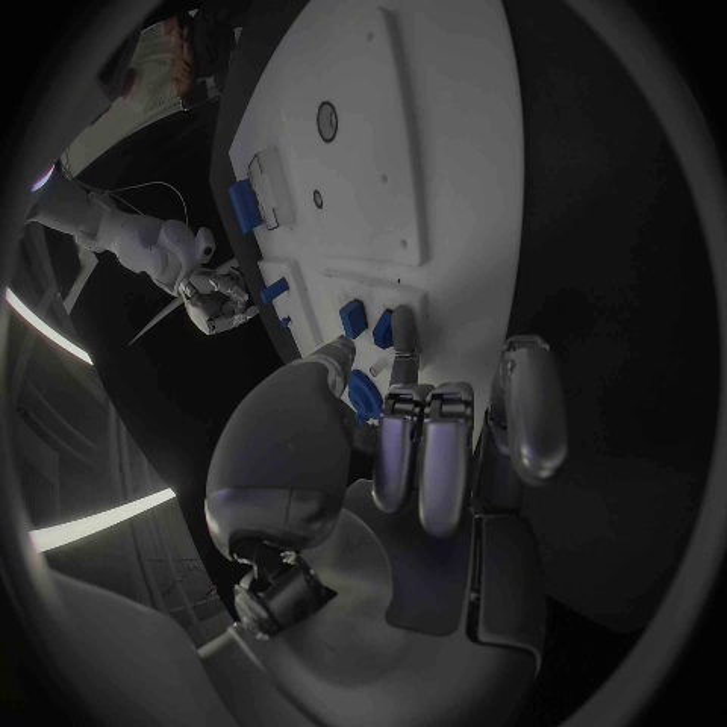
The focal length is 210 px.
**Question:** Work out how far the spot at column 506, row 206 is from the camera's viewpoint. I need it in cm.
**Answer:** 7.0

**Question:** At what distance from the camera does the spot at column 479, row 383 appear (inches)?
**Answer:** 5.2

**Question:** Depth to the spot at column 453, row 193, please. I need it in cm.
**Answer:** 8.4

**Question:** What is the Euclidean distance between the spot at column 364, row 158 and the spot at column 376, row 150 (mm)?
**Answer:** 10

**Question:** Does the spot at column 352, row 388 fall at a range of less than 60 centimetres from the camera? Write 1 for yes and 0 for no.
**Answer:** 1

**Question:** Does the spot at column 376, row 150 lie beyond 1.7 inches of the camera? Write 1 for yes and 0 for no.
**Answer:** 1

